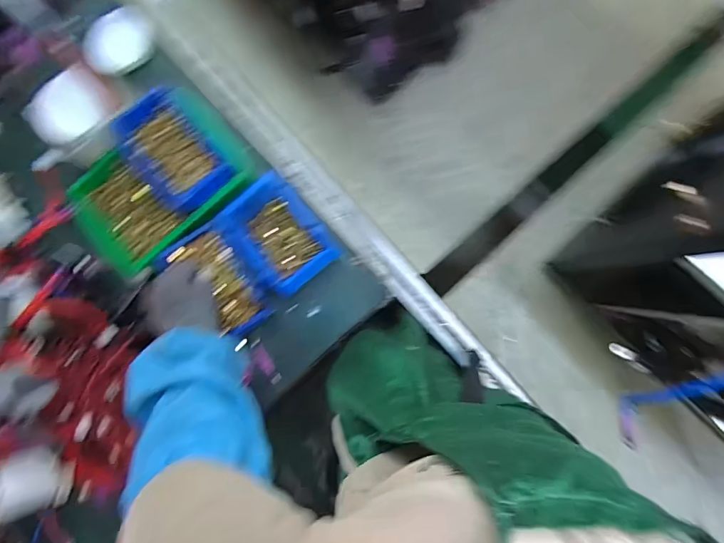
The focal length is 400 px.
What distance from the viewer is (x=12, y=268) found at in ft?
2.192

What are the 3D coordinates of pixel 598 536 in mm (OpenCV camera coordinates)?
(117, 131, 196)

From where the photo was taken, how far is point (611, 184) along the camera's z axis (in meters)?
0.611

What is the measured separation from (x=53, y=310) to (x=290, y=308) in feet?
1.257

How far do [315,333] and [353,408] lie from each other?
198mm

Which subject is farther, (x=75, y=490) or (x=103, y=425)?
(x=75, y=490)

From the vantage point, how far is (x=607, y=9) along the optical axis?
0.599m

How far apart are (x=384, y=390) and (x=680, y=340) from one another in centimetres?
36.7

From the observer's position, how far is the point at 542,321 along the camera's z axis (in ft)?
1.996

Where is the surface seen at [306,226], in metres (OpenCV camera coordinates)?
(-0.085, -0.068, 0.602)

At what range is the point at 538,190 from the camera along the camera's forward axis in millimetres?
745

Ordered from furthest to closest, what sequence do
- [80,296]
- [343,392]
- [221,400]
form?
[80,296]
[343,392]
[221,400]

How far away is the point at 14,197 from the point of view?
689mm

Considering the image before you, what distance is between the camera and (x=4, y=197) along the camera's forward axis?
2.212 feet

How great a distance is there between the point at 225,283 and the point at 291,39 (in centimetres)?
40.5

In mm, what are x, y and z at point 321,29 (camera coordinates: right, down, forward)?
(-65, -381, 628)

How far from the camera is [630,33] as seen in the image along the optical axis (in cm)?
59.4

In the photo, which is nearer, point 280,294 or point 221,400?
point 221,400

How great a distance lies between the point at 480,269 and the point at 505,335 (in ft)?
0.356

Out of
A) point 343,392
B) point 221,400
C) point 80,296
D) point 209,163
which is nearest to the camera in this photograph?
point 221,400

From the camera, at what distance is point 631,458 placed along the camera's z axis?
1.875 ft

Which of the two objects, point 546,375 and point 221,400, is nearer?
point 221,400

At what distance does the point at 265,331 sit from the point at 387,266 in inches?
8.68
